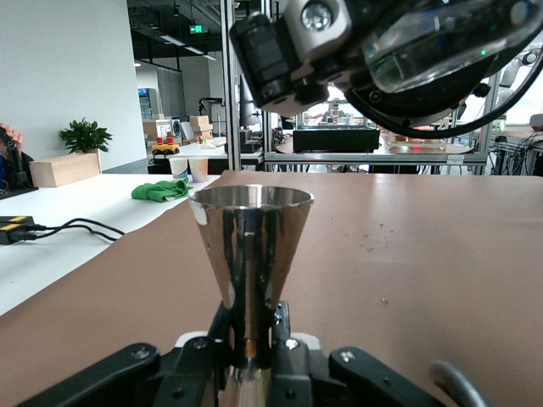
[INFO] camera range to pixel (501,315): 0.387 meters
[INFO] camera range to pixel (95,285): 0.477 meters
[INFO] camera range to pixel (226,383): 0.133 meters
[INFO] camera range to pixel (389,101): 0.224 meters
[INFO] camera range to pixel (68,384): 0.092 meters
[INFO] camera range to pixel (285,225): 0.103 meters
